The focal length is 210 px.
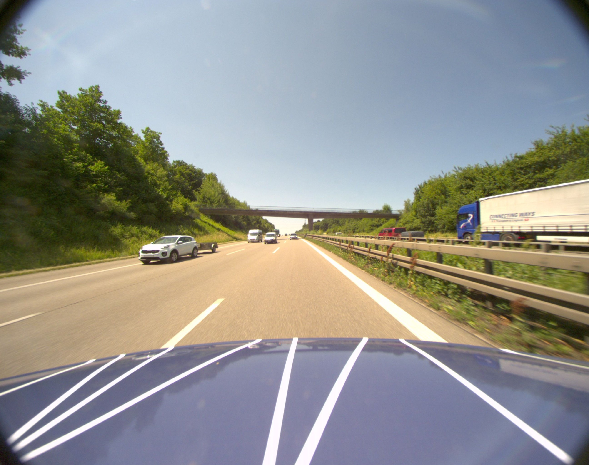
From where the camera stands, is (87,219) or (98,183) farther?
(98,183)

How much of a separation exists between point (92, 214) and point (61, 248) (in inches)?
314

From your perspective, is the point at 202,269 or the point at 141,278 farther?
the point at 202,269

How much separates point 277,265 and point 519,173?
33413 millimetres

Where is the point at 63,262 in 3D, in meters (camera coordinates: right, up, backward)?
(-15.06, -1.77, -13.43)

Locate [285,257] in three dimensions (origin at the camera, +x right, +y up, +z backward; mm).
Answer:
(-664, -1538, -13786)

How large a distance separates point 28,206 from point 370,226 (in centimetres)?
7198

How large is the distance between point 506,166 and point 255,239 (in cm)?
4013

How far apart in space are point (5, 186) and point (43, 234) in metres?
4.09

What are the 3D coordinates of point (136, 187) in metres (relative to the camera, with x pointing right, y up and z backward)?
(-22.49, 6.72, -29.28)

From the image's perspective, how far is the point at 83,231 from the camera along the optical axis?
57.7 ft

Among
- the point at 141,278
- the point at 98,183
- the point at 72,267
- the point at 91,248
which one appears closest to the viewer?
the point at 141,278

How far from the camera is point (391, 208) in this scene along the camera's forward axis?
7048 centimetres

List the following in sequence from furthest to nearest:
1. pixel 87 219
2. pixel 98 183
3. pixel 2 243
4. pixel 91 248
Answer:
pixel 98 183 > pixel 87 219 > pixel 91 248 > pixel 2 243

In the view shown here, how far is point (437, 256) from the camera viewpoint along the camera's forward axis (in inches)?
188

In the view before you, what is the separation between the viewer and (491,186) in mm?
29706

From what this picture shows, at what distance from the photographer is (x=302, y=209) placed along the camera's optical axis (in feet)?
181

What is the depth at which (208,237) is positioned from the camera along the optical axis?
39.5 m

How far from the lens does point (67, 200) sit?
18962mm

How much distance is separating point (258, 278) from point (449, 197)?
44.6 metres

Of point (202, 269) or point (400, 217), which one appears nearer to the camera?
point (202, 269)

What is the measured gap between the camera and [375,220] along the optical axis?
7091cm

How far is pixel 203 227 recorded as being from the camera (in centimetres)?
4508
